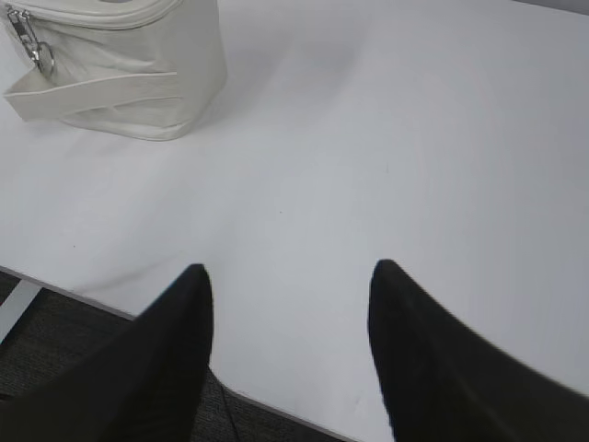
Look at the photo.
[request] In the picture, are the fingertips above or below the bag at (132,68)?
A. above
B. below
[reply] B
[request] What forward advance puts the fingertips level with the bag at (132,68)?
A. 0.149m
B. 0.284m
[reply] B
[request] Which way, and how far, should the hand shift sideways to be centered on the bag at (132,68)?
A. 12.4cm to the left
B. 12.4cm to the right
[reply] A
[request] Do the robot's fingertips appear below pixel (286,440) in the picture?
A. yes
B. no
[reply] B
